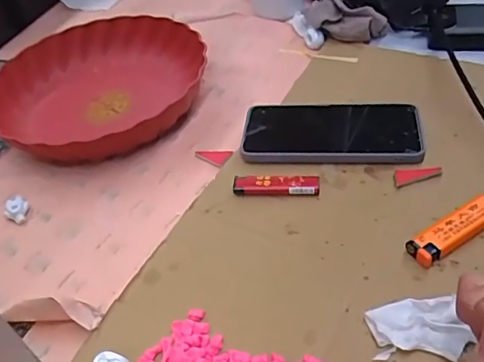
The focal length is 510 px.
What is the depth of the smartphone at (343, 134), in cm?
48.2
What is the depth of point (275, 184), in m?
0.435
